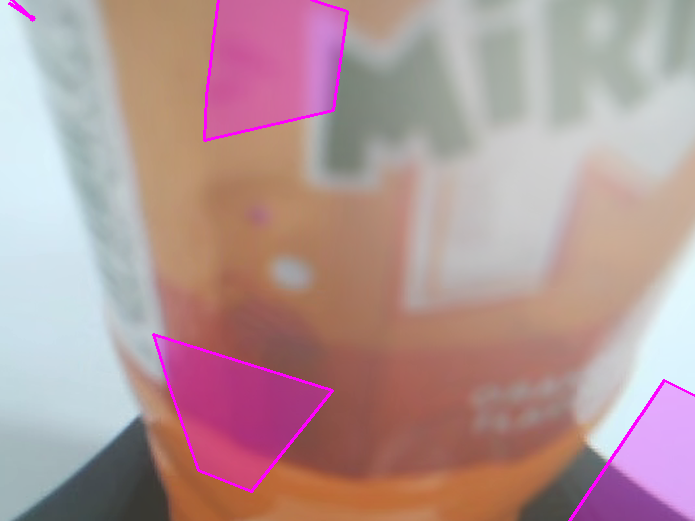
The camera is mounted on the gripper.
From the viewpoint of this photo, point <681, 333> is 197 millimeters away.
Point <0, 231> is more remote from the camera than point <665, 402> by 34 millimeters.
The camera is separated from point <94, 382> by 173 millimeters.
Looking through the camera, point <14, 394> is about 170 millimeters away.
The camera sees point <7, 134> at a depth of 254 millimeters.
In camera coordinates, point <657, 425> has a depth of 175 millimeters.
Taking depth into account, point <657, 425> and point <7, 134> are 252 millimeters apart.
